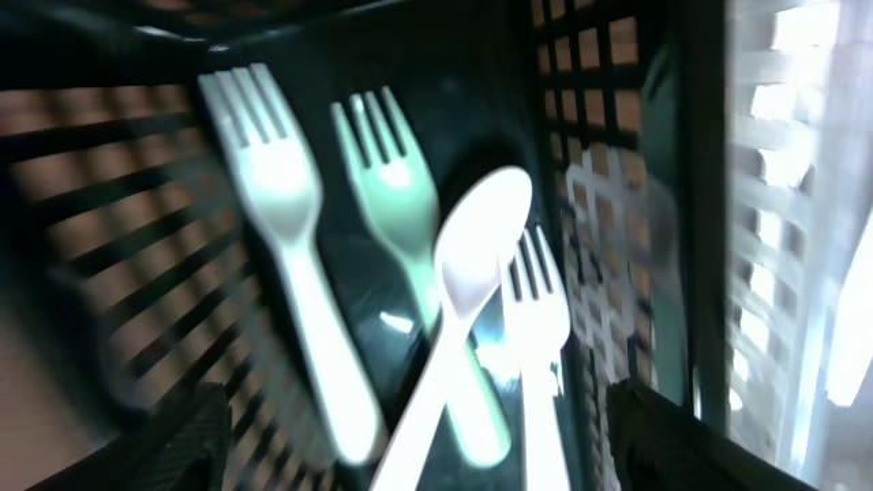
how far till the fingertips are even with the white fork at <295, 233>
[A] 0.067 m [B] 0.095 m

A

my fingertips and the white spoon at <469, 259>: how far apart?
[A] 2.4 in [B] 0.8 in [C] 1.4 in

A

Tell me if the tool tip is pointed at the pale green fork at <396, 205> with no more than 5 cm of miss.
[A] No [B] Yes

B

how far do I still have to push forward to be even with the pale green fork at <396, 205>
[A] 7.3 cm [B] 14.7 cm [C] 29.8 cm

A

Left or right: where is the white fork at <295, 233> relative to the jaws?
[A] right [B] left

B

